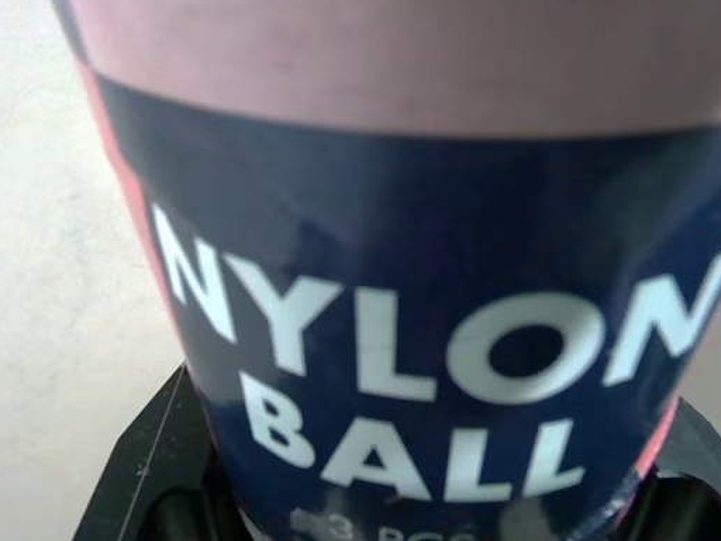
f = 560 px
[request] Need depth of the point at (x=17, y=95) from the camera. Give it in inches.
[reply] ~5.7 in.
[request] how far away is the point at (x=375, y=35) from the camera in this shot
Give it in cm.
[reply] ~3.6 cm.
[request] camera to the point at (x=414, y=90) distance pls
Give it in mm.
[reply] ~38 mm.
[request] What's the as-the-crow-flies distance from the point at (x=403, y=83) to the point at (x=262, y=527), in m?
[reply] ~0.051 m.
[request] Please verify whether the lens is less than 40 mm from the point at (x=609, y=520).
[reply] No.
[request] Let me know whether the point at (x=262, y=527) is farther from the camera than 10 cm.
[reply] No.
